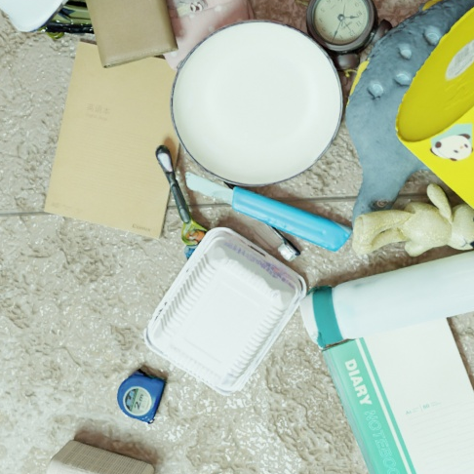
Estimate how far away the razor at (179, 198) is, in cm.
104.7
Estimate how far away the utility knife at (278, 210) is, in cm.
103.0
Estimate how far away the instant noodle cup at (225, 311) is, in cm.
102.9
